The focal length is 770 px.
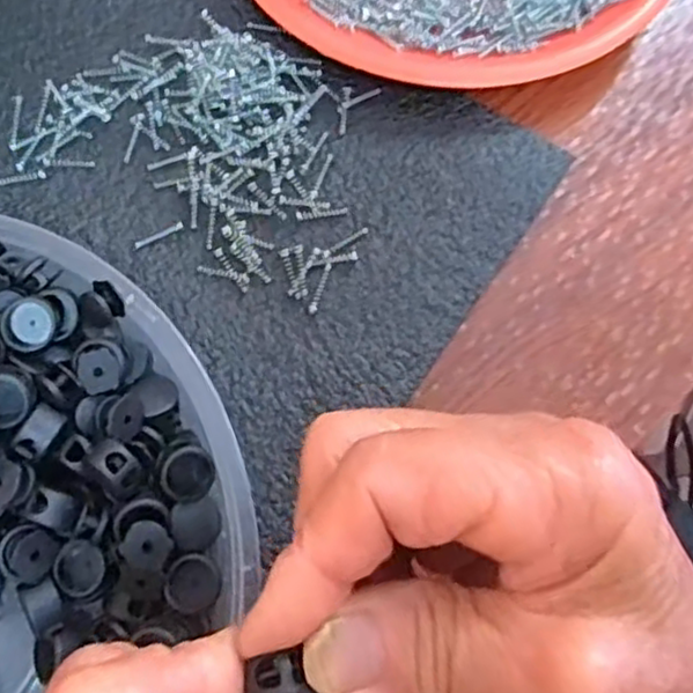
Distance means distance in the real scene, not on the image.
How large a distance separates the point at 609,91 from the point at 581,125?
21 millimetres

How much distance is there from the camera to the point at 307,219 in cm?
28.9

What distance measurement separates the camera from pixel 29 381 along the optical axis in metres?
0.229

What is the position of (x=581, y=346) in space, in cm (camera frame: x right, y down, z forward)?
(8.6, -0.2, 30.1)

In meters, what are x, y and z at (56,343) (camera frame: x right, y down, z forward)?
(-0.094, -0.001, 0.244)

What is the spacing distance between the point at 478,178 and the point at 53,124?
0.167m

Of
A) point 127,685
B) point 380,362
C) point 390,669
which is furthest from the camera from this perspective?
point 380,362

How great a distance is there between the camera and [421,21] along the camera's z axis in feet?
1.006

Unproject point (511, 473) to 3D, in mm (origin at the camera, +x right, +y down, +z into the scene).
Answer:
(31, 23, 156)

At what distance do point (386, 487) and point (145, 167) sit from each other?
185mm

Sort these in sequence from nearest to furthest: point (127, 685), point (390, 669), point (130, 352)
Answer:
point (127, 685) → point (390, 669) → point (130, 352)

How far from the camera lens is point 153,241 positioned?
28.5cm

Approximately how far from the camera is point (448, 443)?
16.2 cm

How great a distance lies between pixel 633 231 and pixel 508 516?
0.626ft

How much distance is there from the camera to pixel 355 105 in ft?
0.988

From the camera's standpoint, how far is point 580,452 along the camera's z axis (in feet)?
0.521

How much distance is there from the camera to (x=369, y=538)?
16.1cm

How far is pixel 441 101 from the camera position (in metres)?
0.305

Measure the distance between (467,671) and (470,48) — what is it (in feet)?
0.756

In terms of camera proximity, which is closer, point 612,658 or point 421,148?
point 612,658

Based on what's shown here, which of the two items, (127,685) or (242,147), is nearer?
(127,685)

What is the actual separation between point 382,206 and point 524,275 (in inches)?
2.44

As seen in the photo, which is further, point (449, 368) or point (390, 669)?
point (449, 368)
